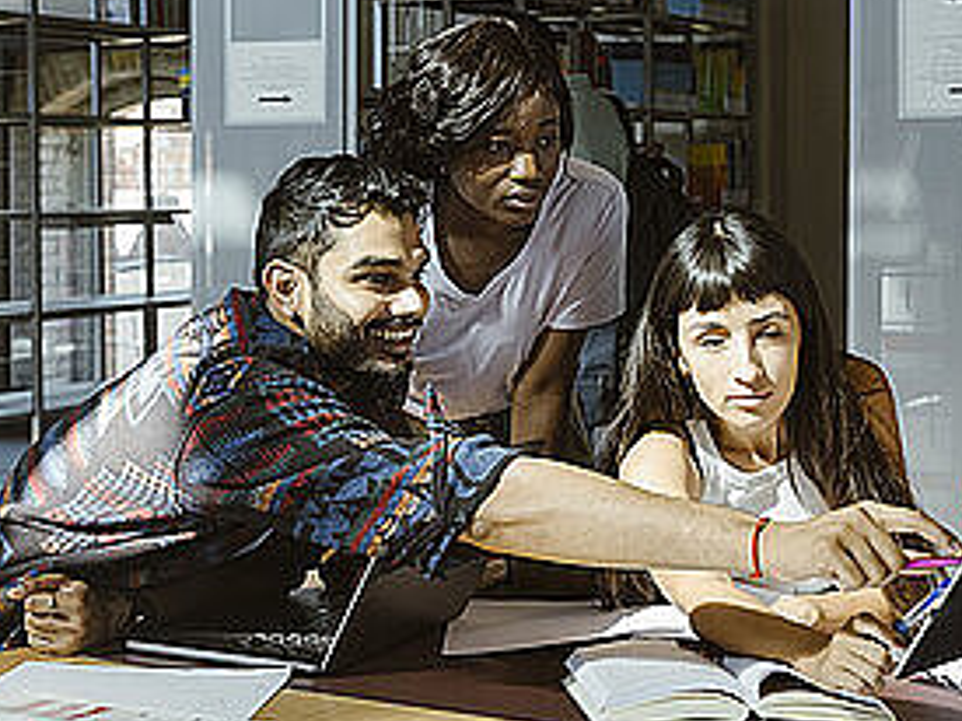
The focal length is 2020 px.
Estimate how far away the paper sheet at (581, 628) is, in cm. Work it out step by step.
Edges: (447, 628), (689, 628)
Physical size ≈ 32.7 cm
Size in the image = 689 − 447 = 242 px
Depth = focal length × physical size ÷ size in the image = 2020 × 32.7 ÷ 242 = 273.0 cm
